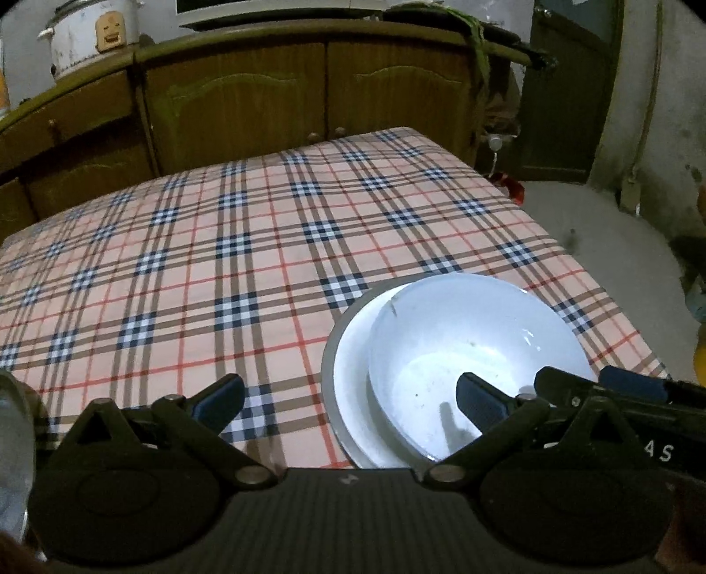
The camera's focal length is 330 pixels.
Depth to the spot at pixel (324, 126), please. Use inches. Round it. Approx. 25 inches.
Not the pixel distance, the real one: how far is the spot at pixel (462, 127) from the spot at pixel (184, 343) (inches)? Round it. Approx. 30 inches.
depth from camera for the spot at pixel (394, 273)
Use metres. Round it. Approx. 0.31 metres.
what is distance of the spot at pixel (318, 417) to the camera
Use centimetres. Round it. Approx. 21 centimetres.
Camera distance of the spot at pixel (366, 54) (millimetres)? Approx. 531 millimetres.
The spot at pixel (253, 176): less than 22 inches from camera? Yep.
